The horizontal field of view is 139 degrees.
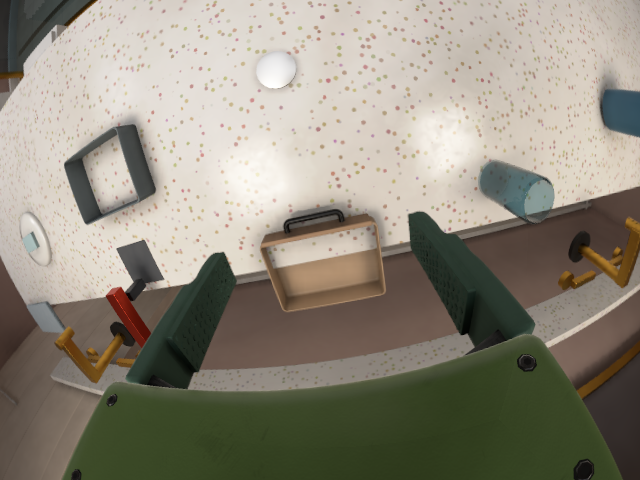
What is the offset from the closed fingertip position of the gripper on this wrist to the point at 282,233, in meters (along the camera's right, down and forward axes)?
(-0.060, -0.017, 0.290)

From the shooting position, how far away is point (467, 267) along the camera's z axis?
8.3cm

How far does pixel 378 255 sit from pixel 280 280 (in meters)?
0.20

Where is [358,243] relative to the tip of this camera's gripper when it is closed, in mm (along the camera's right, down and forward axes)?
(70, 0, 317)

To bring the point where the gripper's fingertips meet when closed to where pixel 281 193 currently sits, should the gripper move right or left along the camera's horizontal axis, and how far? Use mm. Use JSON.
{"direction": "left", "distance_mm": 61}

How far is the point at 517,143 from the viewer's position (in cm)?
37.2

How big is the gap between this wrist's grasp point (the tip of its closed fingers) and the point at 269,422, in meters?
0.11

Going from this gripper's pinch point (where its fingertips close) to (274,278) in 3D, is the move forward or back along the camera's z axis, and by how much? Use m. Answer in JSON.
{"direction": "forward", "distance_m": 0.333}

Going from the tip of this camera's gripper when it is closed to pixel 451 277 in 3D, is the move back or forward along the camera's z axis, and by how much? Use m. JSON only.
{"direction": "back", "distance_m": 0.061}

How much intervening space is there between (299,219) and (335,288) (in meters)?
0.18

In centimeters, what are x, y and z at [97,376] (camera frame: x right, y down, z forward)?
(-56.3, 34.6, 43.6)

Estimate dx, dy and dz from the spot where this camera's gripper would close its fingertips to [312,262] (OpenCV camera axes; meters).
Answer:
(-0.012, 0.037, 0.356)

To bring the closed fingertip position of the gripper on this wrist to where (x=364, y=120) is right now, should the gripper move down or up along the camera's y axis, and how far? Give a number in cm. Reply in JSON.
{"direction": "up", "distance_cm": 18.8}

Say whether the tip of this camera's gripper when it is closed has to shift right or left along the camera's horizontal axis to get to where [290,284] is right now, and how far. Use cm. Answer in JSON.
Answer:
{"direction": "left", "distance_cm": 5.7}

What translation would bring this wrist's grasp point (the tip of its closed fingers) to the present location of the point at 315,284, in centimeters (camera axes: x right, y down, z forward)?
(-0.7, 8.3, 37.8)

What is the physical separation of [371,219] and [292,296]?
0.761ft

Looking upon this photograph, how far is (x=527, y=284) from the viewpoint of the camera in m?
0.94

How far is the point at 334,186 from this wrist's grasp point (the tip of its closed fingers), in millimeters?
288

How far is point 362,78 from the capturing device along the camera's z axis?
34.3 centimetres

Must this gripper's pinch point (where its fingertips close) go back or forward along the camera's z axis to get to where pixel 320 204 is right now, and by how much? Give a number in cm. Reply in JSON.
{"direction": "forward", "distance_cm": 28.6}
